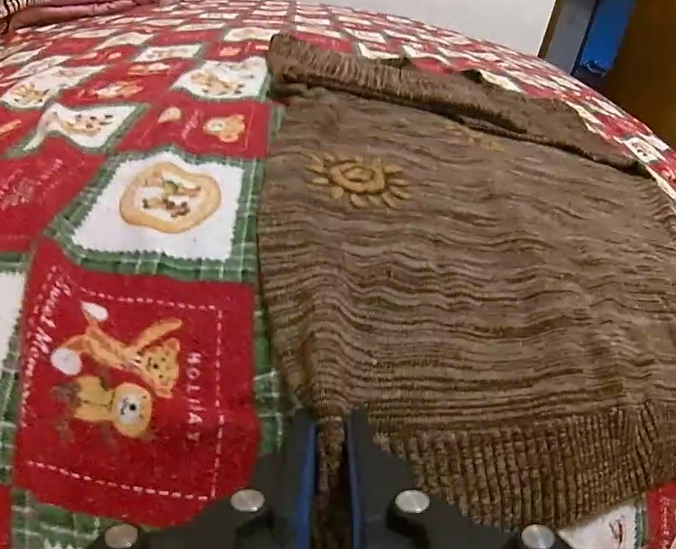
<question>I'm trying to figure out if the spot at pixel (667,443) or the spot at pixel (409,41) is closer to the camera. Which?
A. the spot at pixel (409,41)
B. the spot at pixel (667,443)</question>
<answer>B.</answer>
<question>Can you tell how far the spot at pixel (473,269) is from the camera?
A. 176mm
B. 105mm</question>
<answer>A.</answer>
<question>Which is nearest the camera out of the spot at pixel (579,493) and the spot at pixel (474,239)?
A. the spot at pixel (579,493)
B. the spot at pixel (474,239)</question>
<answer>A.</answer>
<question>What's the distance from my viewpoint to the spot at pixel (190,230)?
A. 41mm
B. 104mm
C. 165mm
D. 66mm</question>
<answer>C.</answer>
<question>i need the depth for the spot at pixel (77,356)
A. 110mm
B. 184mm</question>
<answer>A.</answer>
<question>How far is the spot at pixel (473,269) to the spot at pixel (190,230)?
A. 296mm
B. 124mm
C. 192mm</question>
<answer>B.</answer>
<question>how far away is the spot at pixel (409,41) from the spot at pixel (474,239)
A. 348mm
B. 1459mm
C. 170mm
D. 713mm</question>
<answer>D.</answer>
